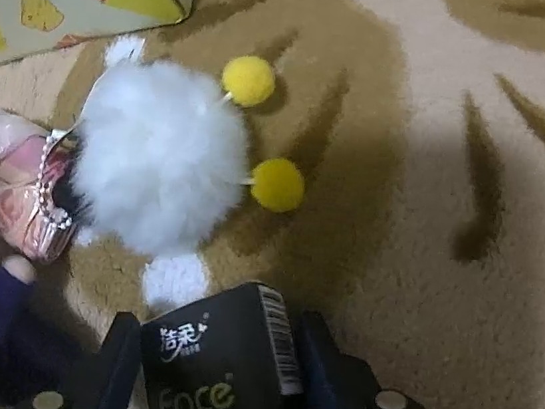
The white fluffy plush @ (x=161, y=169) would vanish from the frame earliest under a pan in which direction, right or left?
Right

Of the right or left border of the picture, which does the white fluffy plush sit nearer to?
Left

